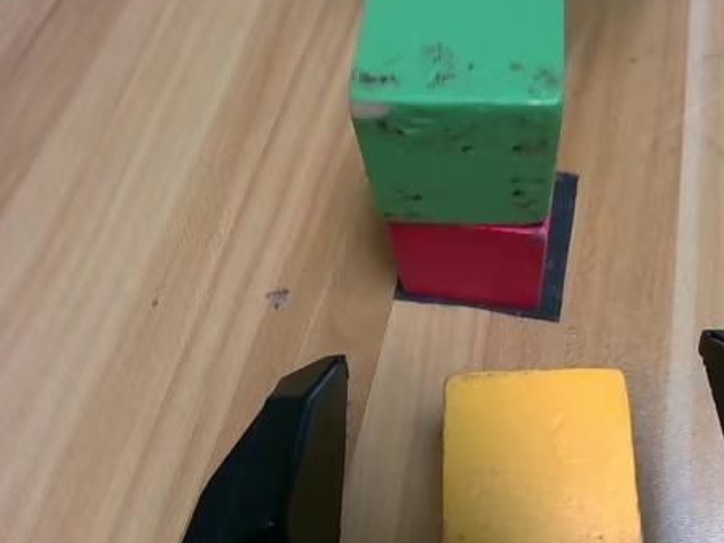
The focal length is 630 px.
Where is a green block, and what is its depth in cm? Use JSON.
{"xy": [460, 64], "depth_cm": 12.3}
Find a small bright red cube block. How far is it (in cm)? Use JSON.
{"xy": [465, 263], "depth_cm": 17.2}
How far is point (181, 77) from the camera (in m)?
0.234
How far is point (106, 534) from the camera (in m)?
0.165
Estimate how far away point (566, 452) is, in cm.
13.0
